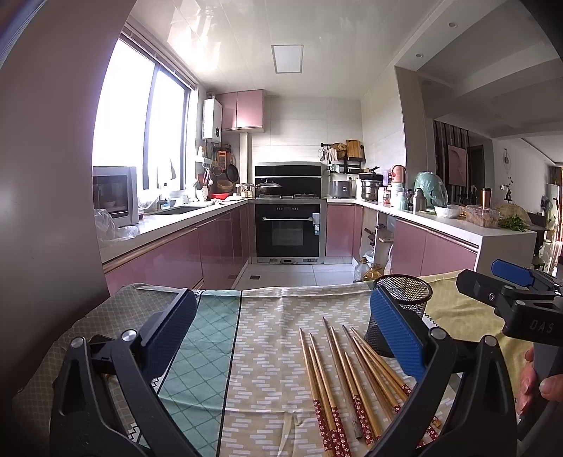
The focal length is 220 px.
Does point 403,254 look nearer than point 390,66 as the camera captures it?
Yes

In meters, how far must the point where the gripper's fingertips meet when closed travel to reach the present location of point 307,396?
0.171

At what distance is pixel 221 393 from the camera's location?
0.189m

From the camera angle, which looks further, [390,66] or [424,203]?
[390,66]

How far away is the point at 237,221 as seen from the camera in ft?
6.880

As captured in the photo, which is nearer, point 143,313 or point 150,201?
point 143,313

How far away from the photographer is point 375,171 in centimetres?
214.6

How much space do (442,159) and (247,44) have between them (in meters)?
3.309

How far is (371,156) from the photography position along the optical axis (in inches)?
99.01

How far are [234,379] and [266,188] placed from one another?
2.502 meters

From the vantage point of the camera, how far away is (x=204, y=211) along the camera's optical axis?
1.291 m

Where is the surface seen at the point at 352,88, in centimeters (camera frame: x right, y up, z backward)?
(90.9, 182.1, -231.1)

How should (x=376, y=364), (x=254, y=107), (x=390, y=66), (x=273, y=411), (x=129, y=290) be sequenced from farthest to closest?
1. (x=254, y=107)
2. (x=390, y=66)
3. (x=129, y=290)
4. (x=376, y=364)
5. (x=273, y=411)

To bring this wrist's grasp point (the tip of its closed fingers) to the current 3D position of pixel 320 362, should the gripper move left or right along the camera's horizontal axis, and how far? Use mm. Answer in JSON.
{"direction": "right", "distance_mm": 49}

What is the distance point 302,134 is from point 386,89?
133.8cm

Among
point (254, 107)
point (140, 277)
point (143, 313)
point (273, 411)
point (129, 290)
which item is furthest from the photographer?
point (254, 107)

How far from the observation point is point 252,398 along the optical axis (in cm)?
18.6

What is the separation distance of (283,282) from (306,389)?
193.9cm

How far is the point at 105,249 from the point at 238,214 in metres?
1.703

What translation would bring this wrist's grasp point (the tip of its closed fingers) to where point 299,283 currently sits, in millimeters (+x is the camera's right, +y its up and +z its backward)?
(164, -511, -1955)

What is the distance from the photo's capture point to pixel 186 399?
0.169 meters

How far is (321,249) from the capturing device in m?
2.534

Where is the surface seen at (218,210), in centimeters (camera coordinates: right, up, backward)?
(-45.8, 12.1, -149.8)

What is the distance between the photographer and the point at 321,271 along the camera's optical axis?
236.2cm

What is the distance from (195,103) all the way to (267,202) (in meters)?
1.473

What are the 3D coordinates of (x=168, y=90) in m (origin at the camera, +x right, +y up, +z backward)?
(-1.165, 1.395, -1.639)

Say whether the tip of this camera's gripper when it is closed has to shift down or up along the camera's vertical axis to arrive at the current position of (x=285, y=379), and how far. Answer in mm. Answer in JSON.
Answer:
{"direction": "down", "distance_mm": 151}
